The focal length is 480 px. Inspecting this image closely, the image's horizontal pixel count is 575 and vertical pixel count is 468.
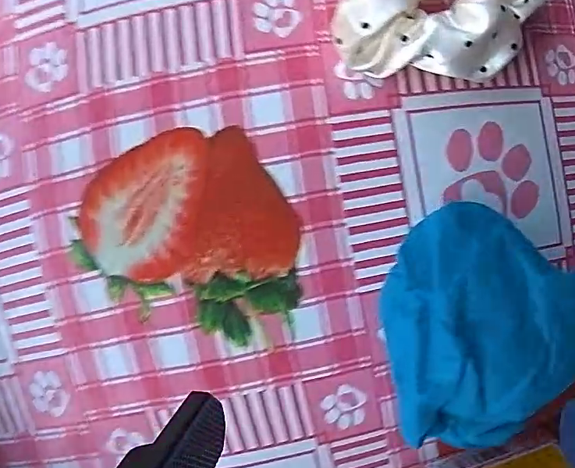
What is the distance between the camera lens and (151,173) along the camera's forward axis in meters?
0.170

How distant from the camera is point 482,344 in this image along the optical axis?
13.0 centimetres

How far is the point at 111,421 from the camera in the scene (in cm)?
17.5

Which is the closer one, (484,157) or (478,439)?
(478,439)

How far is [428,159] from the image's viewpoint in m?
0.175

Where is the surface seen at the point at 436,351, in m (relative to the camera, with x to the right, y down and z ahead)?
(0.042, 0.034, 0.130)

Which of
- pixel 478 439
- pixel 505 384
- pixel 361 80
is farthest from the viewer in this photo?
pixel 361 80

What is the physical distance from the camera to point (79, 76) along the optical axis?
16.5 centimetres

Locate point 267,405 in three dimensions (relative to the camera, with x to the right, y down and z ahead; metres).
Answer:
(-0.009, 0.065, 0.177)

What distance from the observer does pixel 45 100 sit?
0.539 ft

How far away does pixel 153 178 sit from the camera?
0.170 meters

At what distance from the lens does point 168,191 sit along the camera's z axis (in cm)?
17.0

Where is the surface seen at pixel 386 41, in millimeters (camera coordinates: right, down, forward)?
(30, -64, 147)

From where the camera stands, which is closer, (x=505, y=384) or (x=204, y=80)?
(x=505, y=384)

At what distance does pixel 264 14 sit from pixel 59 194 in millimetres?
100

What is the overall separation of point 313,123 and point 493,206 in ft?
0.257

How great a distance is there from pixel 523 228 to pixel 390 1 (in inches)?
4.20

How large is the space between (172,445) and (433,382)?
78mm

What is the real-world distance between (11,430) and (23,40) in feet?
0.521

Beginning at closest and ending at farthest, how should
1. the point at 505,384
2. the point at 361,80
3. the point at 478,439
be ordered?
1. the point at 505,384
2. the point at 478,439
3. the point at 361,80

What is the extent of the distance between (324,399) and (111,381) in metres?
0.085

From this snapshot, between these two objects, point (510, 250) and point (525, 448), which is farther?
point (525, 448)

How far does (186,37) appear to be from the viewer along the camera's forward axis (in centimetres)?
16.6
